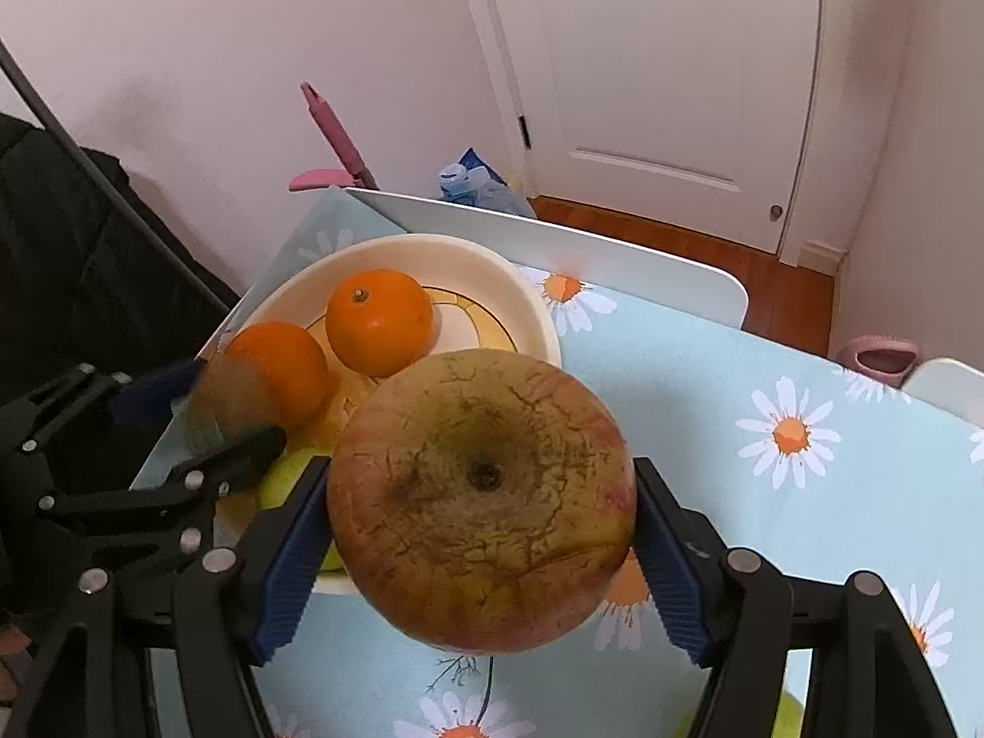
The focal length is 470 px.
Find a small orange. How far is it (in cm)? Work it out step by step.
Location: (381, 315)
Endpoints: (331, 345), (428, 297)
Size in the image = √((428 - 331)² + (345 - 297)²) = 108 px
True size ≈ 5.6 cm
Depth = focal length × true size / size in the image = 470 × 5.6 / 108 = 24.4 cm
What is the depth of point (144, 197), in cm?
53.5
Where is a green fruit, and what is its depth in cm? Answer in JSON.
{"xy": [278, 480], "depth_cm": 17.0}
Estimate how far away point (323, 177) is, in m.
0.490
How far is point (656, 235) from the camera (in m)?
1.248
